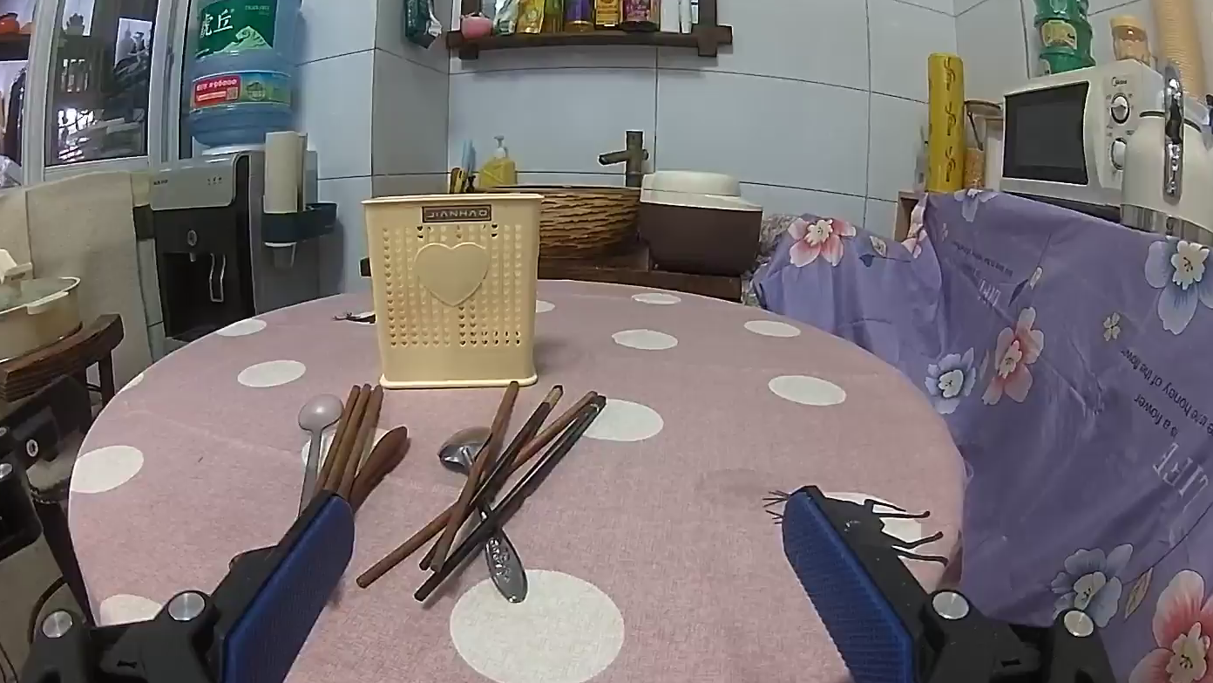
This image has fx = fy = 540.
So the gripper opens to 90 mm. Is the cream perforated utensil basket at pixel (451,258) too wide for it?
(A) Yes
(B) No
(A) Yes
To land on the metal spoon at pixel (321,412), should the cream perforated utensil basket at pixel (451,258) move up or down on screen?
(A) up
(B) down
(B) down
